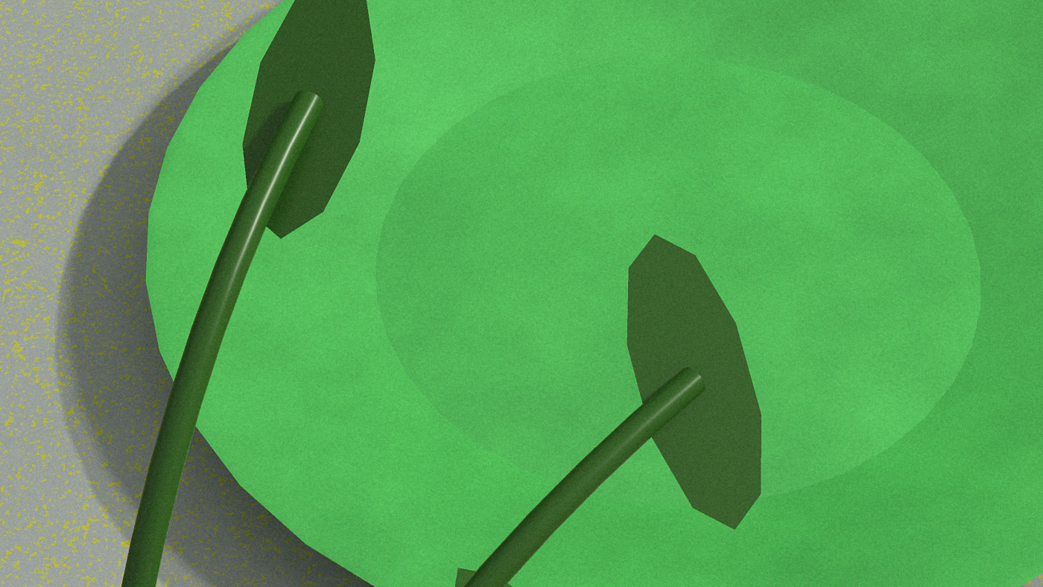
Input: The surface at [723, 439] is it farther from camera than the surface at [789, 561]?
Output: No
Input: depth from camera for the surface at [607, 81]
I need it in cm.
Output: About 71.8 cm from the camera.
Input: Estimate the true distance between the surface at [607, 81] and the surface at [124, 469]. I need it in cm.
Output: Just about 17.8 cm.
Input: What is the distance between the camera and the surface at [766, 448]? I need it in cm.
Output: Approximately 63.3 cm.
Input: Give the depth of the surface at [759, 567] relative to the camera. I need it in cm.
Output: Somewhere near 60.0 cm.
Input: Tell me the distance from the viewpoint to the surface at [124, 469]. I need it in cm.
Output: Somewhere near 63.5 cm.
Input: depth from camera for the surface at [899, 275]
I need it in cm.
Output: Close to 67.0 cm.
